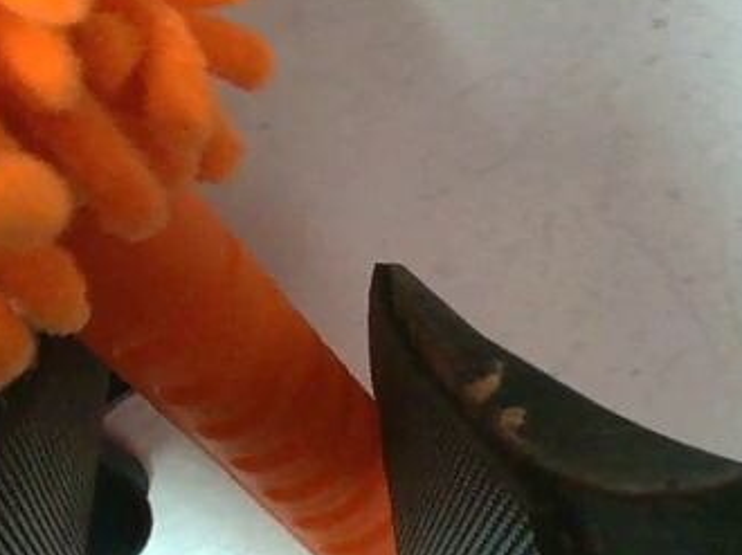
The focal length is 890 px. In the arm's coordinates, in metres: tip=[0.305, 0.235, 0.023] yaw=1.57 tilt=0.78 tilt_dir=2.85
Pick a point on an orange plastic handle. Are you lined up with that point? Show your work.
Orange plastic handle: pixel (259, 401)
Going straight down, the gripper lands at: (244, 279)
Offset right in the image ≈ -0.003 m
Offset up in the image ≈ -0.012 m
Image right, in the arm's axes = (cos(yaw), sin(yaw)) = (cos(1.57), sin(1.57)) = (0.001, 1.000)
Image up, in the arm's axes = (-sin(yaw), cos(yaw)) = (-1.000, 0.001)
Move = offset right × image right + offset up × image up = -0.003 × (0.001, 1.000) + (-0.012) × (-1.000, 0.001) = (0.012, -0.003) m
Goal = tip + move = (0.305, 0.235) + (0.012, -0.003) = (0.317, 0.232) m
Distance to move = √(0.012² + (-0.003)²) = 0.012 m
Lined up (within 0.02 m)? 0.012 < 0.02, so yes
